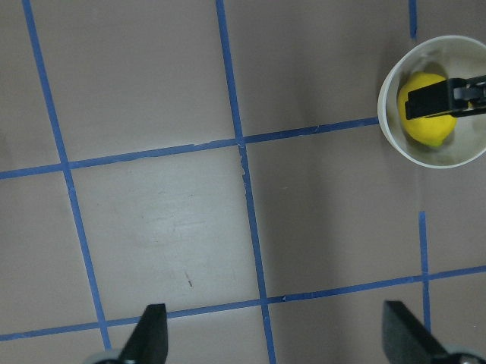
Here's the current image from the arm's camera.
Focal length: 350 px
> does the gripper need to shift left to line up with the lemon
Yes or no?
No.
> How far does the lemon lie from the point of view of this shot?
16.6 inches.
